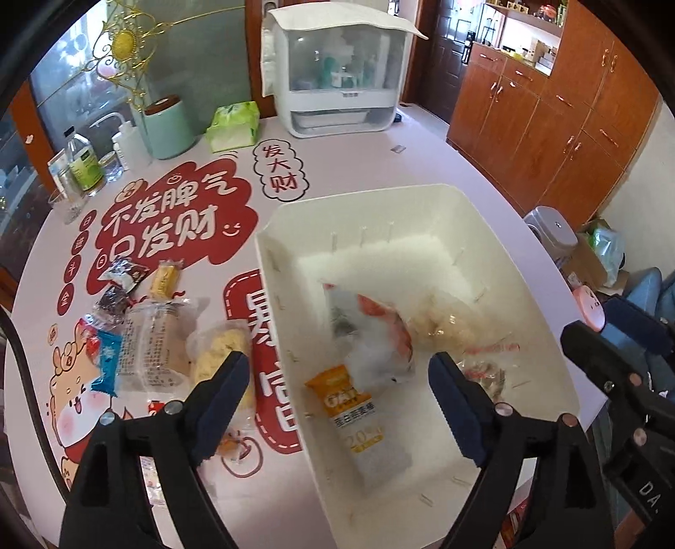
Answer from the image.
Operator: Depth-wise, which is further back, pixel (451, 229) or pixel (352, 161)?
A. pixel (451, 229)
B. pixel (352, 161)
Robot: B. pixel (352, 161)
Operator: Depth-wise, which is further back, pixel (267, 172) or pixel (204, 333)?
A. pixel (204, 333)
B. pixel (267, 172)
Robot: B. pixel (267, 172)
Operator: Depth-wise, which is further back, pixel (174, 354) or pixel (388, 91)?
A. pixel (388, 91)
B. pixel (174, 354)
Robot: A. pixel (388, 91)
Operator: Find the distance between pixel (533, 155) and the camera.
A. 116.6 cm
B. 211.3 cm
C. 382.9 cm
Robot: A. 116.6 cm
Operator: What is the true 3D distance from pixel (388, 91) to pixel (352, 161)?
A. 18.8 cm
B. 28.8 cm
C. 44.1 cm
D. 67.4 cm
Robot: A. 18.8 cm
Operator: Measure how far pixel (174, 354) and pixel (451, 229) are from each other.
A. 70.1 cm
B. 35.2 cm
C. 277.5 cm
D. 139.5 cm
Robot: B. 35.2 cm
